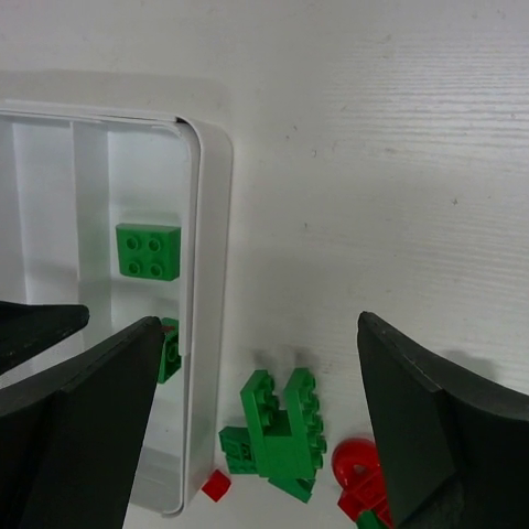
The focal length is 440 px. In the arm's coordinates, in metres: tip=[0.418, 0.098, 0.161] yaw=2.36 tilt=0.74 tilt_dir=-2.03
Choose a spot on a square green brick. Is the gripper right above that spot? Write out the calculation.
Square green brick: at (148, 247)
Spot straight below the gripper: (325, 261)
Offset right in the picture ~ -0.105 m
Offset up in the picture ~ 0.011 m
Picture right, in the arm's axes = (cos(yaw), sin(yaw)) = (cos(2.36), sin(2.36)) = (-0.710, 0.704)
Picture up, in the arm's axes = (-sin(yaw), cos(yaw)) = (-0.704, -0.710)
Move = offset right * picture right + offset up * picture up = -0.105 * (-0.710, 0.704) + 0.011 * (-0.704, -0.710) = (0.067, -0.082) m
Target = tip + move = (0.418, 0.098) + (0.067, -0.082) = (0.485, 0.016) m
Length of the move = sqrt(0.067**2 + (-0.082)**2) = 0.106 m
Lined up (within 0.02 m)? 0.106 >= 0.02, so no
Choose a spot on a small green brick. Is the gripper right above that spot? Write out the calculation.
Small green brick: at (170, 363)
Spot straight below the gripper: (325, 261)
Offset right in the picture ~ -0.100 m
Offset up in the picture ~ -0.068 m
Picture right, in the arm's axes = (cos(yaw), sin(yaw)) = (cos(2.36), sin(2.36)) = (-0.710, 0.704)
Picture up, in the arm's axes = (-sin(yaw), cos(yaw)) = (-0.704, -0.710)
Move = offset right * picture right + offset up * picture up = -0.100 * (-0.710, 0.704) + (-0.068) * (-0.704, -0.710) = (0.119, -0.022) m
Target = tip + move = (0.418, 0.098) + (0.119, -0.022) = (0.537, 0.076) m
Length of the move = sqrt(0.119**2 + (-0.022)**2) = 0.121 m
Lined up (within 0.02 m)? 0.121 >= 0.02, so no
